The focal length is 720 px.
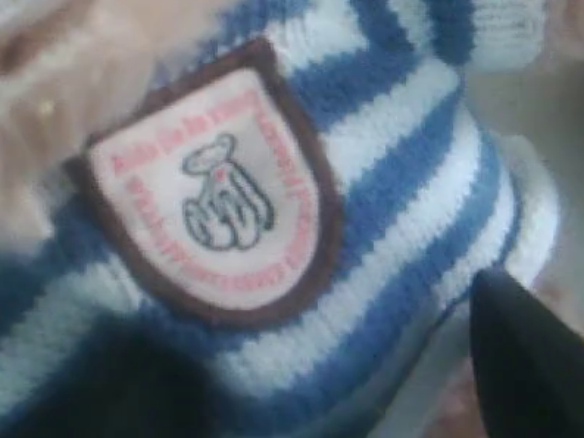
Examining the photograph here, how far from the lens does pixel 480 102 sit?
0.655ft

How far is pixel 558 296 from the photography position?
225 mm

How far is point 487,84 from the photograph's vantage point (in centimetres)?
19.8

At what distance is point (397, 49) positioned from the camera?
0.342ft

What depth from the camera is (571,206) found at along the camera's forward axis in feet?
0.703

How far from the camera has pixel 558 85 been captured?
19.9 cm

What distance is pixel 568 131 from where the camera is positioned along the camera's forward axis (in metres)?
0.205
